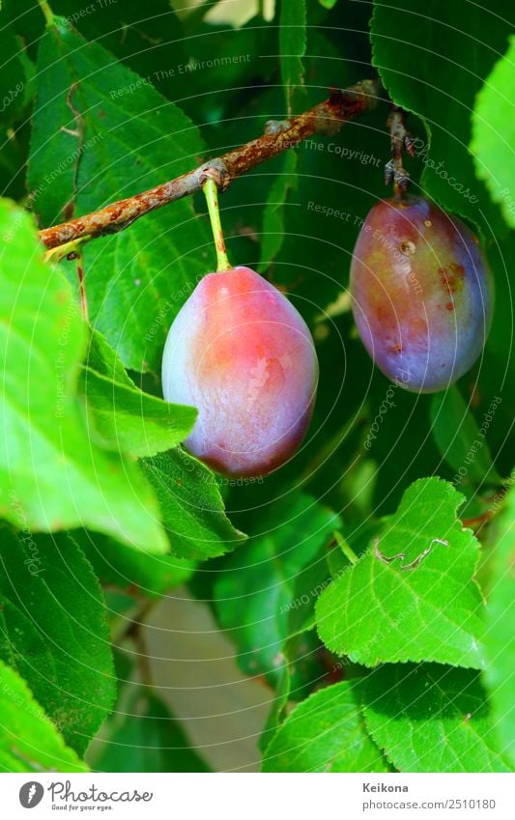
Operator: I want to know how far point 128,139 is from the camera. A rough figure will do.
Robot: around 305 mm
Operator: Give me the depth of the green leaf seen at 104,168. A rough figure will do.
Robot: around 304 mm
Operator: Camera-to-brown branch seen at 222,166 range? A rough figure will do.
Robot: around 271 mm
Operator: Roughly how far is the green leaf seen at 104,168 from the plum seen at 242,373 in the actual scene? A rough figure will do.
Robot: around 74 mm
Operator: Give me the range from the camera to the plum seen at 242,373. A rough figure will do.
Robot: around 260 mm
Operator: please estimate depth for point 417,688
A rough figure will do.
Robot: around 285 mm
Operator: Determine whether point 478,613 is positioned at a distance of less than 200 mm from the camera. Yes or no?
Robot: no
